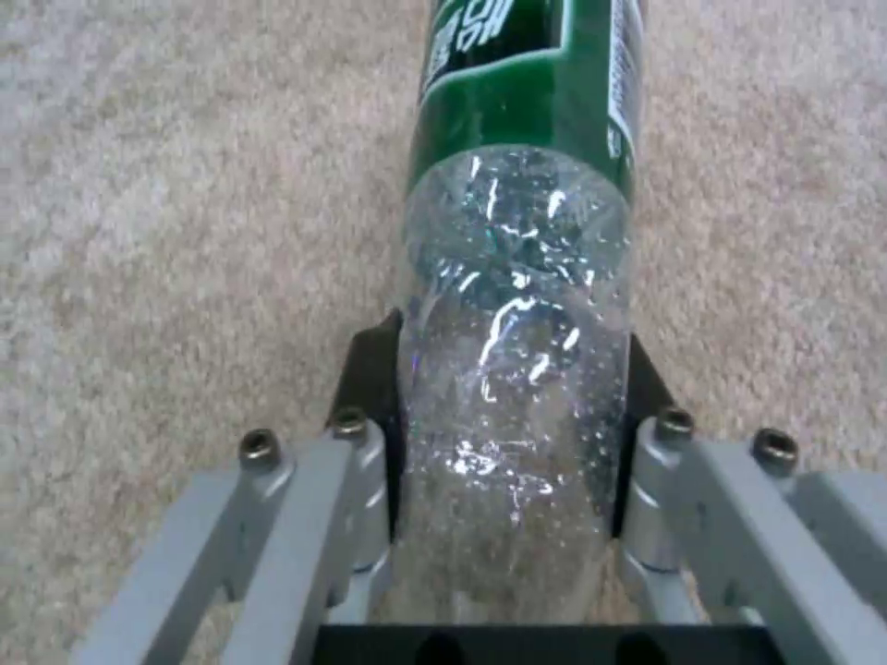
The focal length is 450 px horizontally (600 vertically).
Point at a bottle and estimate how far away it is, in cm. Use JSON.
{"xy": [513, 356], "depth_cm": 9.0}
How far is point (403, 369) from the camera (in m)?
0.10
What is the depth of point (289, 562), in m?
0.06
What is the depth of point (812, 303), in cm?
14.8
